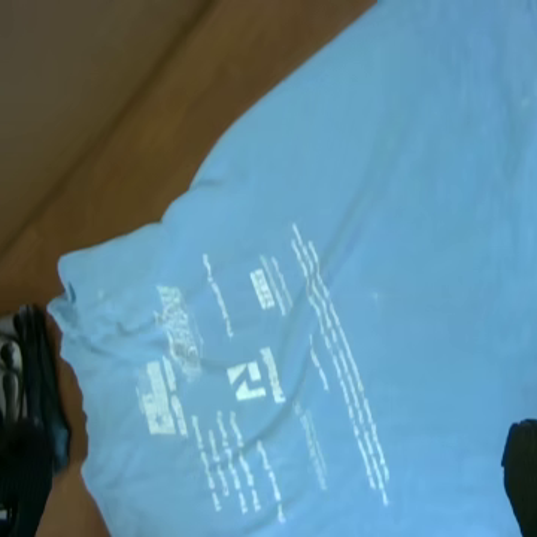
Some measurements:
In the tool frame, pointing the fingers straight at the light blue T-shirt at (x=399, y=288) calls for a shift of 100 mm right and 116 mm down.
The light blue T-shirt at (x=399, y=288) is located 332 mm from the end effector's fingertips.
